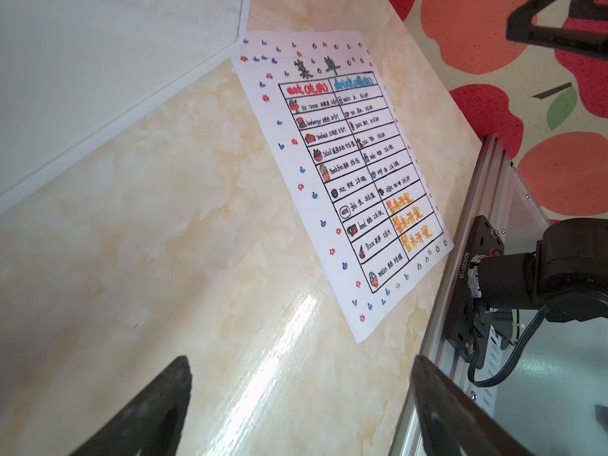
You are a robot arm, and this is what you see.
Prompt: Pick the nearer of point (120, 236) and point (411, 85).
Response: point (120, 236)

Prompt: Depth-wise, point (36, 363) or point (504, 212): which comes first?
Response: point (36, 363)

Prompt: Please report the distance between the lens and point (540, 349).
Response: 42.4 centimetres

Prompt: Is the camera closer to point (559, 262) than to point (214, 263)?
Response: no

